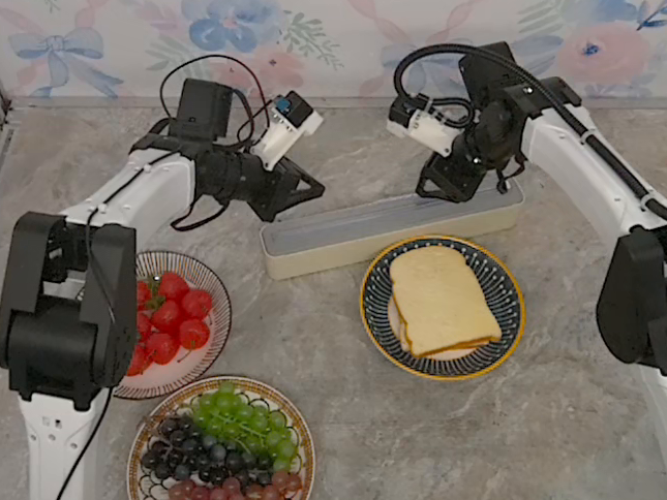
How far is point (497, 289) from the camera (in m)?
1.004
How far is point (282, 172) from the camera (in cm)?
89.2
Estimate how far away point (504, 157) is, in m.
0.903
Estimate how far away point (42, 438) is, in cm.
60.7
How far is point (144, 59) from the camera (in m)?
1.206
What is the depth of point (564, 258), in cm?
105.8
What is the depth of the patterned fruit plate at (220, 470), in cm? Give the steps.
Actual size ≈ 20.9 cm
Edges: (125, 470), (316, 470)
Apparent size = 316 − 125 = 191 px
Focal length ≈ 770 px
Distance = focal length × actual size / apparent size = 770 × 20.9 / 191 = 84.3 cm
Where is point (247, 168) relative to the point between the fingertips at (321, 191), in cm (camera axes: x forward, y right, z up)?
-9.5, -8.5, 2.8
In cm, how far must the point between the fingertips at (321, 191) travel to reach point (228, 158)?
15.4
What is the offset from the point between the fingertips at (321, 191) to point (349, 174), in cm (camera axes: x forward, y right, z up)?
15.6, 4.1, 2.4
